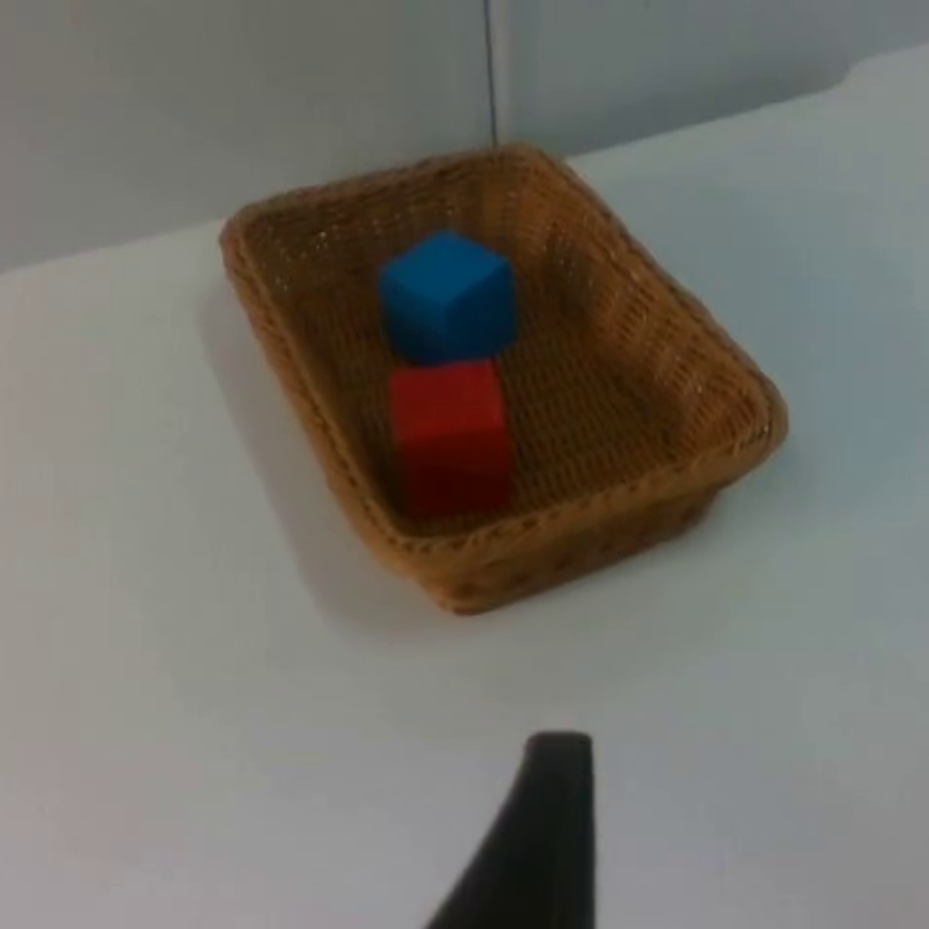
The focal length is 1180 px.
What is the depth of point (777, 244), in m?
0.724
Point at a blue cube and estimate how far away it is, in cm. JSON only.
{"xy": [448, 291], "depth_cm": 59.0}
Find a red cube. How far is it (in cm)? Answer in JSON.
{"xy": [448, 411], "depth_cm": 52.6}
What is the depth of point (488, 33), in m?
0.750
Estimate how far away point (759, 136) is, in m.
0.817
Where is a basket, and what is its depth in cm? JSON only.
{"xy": [641, 411], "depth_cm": 59.8}
